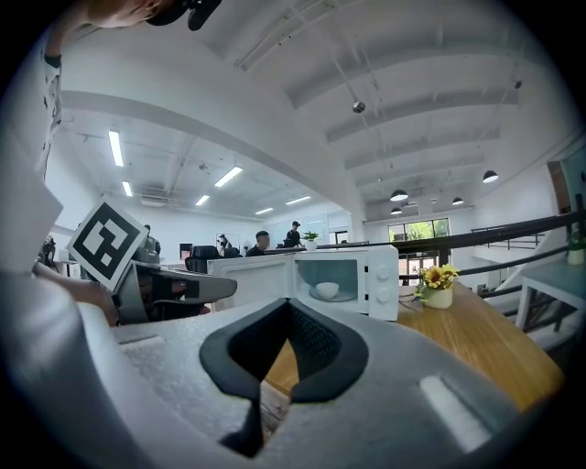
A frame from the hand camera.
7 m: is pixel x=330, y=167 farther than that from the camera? No.
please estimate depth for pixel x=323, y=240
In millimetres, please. That's 5472 mm.
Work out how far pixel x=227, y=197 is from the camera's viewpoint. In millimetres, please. 5465 mm.
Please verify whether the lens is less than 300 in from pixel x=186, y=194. Yes.
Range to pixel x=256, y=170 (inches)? Pixel x=256, y=170 sits about 156.6 in away.
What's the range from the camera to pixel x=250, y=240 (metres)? 6.251 m.
